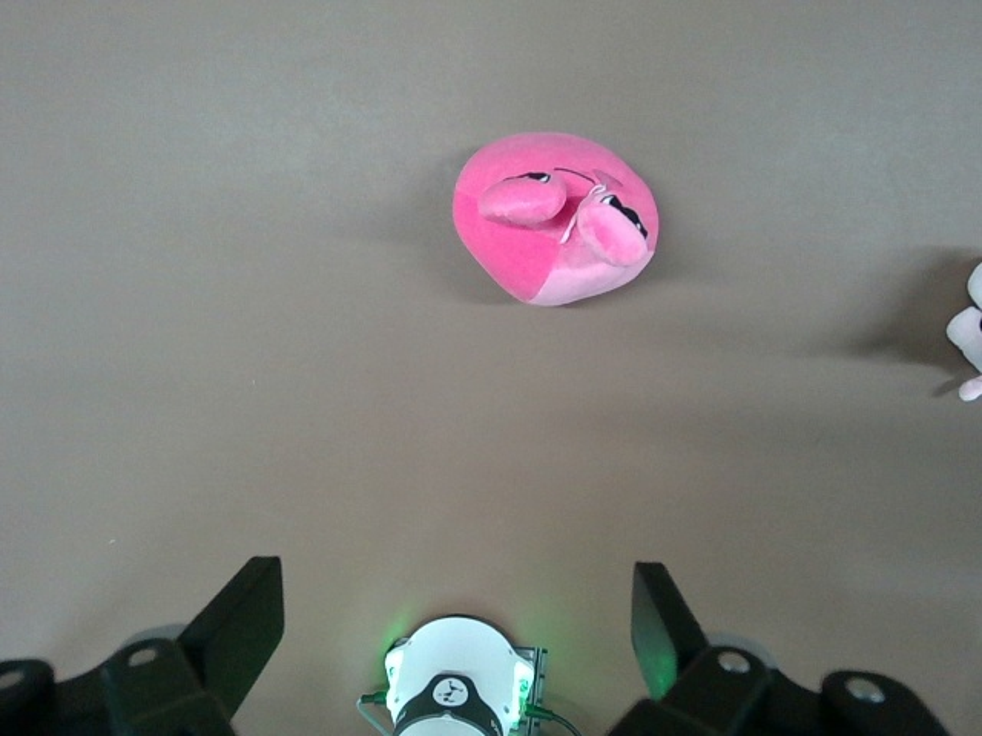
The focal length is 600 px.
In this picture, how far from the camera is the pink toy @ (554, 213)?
I'd say 0.406m.
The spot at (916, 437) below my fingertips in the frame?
No.
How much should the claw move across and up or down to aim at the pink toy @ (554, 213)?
The move is 0.050m to the right and 0.150m up.
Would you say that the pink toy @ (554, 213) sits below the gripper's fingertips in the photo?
No.
